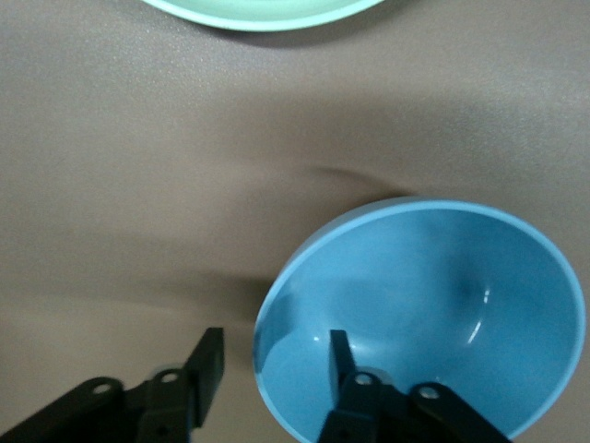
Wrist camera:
Q1. Locate a blue bowl and estimate the distance from the camera (cm).
A1. x=443, y=305, 19cm

